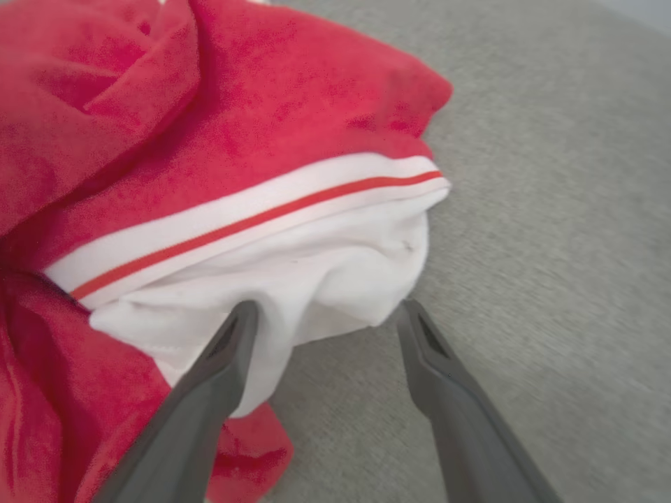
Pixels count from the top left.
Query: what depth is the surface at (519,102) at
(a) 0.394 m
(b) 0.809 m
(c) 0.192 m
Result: (c)
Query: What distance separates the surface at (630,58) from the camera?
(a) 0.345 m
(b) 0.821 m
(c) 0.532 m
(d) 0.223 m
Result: (d)
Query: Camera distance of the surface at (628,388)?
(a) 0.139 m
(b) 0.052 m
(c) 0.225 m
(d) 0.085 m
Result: (a)
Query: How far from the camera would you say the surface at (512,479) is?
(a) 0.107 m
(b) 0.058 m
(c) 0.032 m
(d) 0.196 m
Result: (b)
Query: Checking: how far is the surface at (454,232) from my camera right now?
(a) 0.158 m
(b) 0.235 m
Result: (a)
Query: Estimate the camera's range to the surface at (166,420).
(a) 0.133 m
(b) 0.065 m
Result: (b)
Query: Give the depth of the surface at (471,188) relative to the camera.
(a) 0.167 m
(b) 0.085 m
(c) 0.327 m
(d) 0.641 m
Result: (a)
